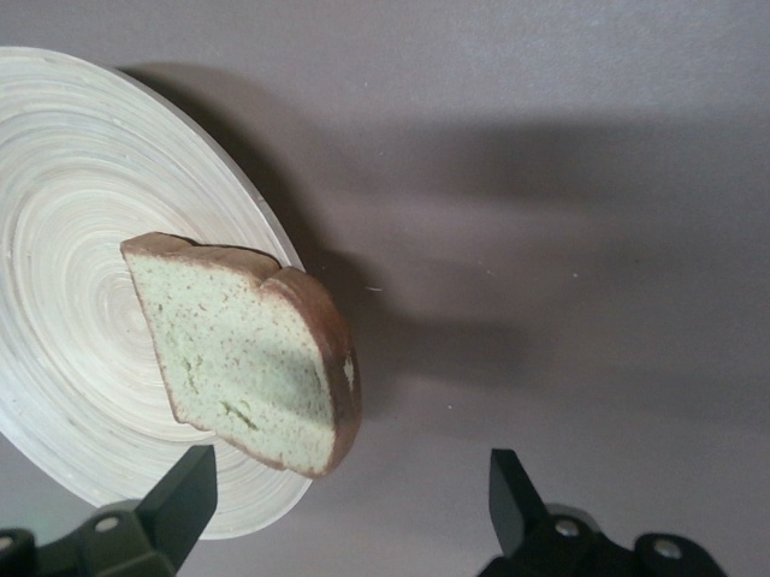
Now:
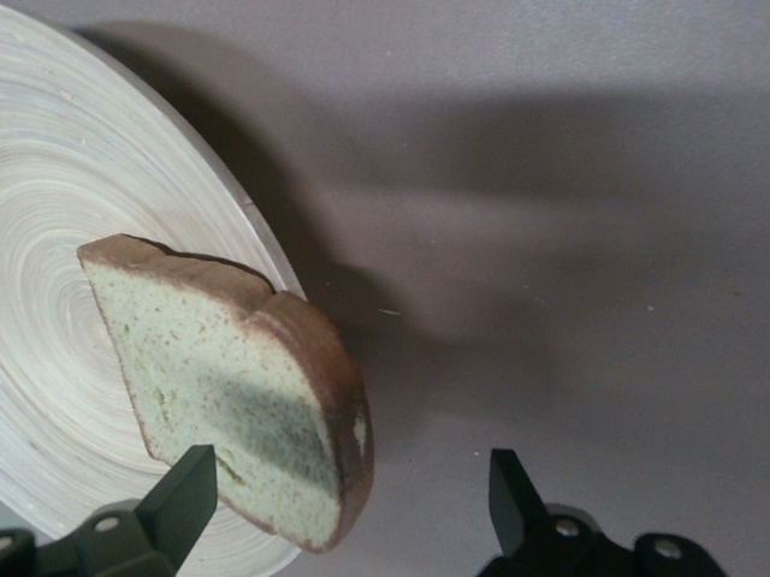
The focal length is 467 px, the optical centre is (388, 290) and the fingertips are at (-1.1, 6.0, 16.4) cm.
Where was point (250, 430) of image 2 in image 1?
[263, 380]
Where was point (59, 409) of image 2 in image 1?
[94, 388]
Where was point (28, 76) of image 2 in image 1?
[88, 108]
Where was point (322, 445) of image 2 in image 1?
[320, 381]
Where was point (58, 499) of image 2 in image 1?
[93, 469]
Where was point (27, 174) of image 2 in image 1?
[77, 186]
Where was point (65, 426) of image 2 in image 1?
[99, 403]
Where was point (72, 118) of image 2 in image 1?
[120, 139]
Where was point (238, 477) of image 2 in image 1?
[253, 425]
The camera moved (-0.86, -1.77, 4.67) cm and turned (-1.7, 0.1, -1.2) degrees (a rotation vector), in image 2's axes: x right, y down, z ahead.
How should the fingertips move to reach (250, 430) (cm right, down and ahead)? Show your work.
Match in image 1: (263, 380)
Lens distortion: small
Corrected for the turn = (263, 380) rotated by (1.7, -0.1, 1.2) degrees = (261, 363)
Disparity in y = 363 − 430 = -67 px
Pixels from centre = 363 − 290 = 73 px
Depth = (focal length × move down − pixels from centre × move ahead) / disparity = (467 × (-1.77) − 73 × 4.67) / (-67) = (-826.59 − 340.91) / (-67) = -1167.5 / (-67) = 17.4 cm
Right of the camera = (x − centre x) × depth / focal length = (250 − 388) × 17.4 / 467 = -5.1 cm
Down from the camera = (y − centre y) × depth / focal length = (430 − 290) × 17.4 / 467 = 5.2 cm
From the fingertips = (right, down, depth) − fingertips = (-5.1, 5.2, 17.4) − (-1.1, 6.0, 16.4) = (-4.0, -0.8, 1.0) cm
Between the fingers? maybe
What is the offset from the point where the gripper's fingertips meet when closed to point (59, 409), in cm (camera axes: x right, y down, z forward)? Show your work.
Match in image 1: (94, 388)
Lens distortion: small
Corrected for the turn = (94, 388) rotated by (1.7, -0.1, 1.2) degrees = (93, 368)
Disparity in y = 368 − 409 = -41 px
Pixels from centre = 368 − 290 = 78 px
Depth = (focal length × move down − pixels from centre × move ahead) / disparity = (467 × (-1.77) − 78 × 4.67) / (-41) = (-826.59 − 364.26) / (-41) = -1190.85 / (-41) = 29.0 cm
Right of the camera ≈ -20.7 cm
Down from the camera ≈ 7.5 cm
From the fingertips = (right, down, depth) − fingertips = (-20.7, 7.5, 29.0) − (-1.1, 6.0, 16.4) = (-19.6, 1.5, 12.6) cm
Between the fingers? no
